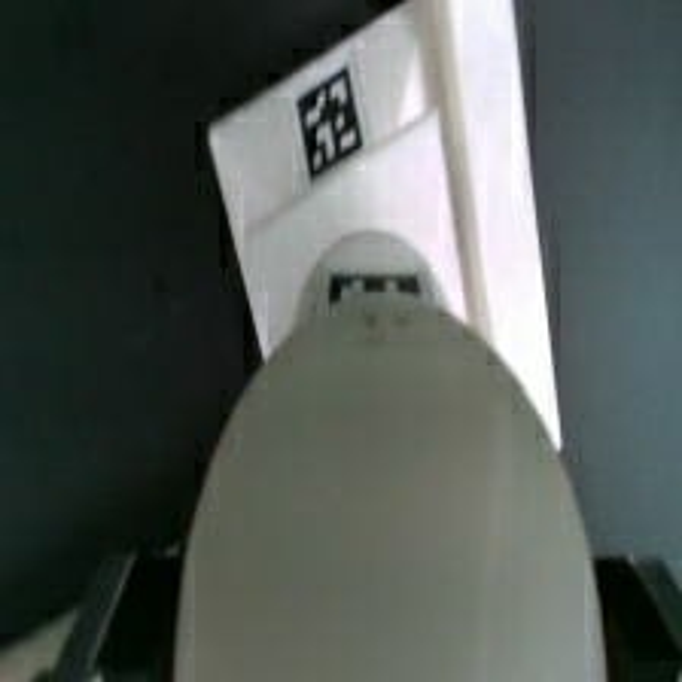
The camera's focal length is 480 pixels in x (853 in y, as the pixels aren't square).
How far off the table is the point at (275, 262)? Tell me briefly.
The point at (275, 262) is 6.1 cm above the table.

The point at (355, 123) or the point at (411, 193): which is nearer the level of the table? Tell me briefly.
The one that's lower is the point at (355, 123).

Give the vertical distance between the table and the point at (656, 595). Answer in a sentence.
Measured up from the table, the point at (656, 595) is at 13.0 cm.

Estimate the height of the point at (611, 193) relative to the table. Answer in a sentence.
Measured up from the table, the point at (611, 193) is at 0.0 cm.

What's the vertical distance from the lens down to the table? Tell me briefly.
The camera is 19.5 cm above the table.

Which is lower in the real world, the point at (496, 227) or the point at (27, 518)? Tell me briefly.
The one that's lower is the point at (27, 518).

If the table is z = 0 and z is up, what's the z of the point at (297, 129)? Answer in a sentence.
Relative to the table, the height of the point at (297, 129) is 1.6 cm.

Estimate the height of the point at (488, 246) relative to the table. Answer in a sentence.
Relative to the table, the height of the point at (488, 246) is 3.1 cm.

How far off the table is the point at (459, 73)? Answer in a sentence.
Measured up from the table, the point at (459, 73) is at 3.1 cm.

